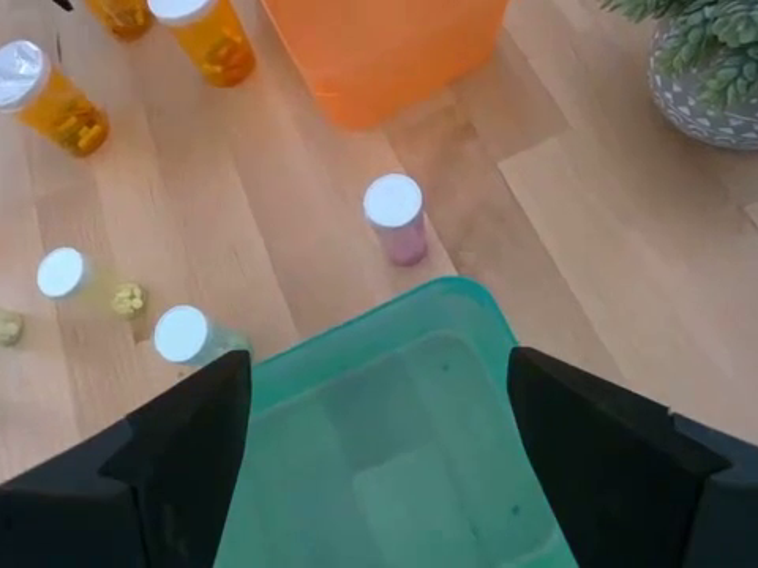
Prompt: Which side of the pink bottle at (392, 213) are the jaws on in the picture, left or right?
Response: Left

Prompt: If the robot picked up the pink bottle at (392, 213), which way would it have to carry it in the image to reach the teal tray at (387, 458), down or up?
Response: Down

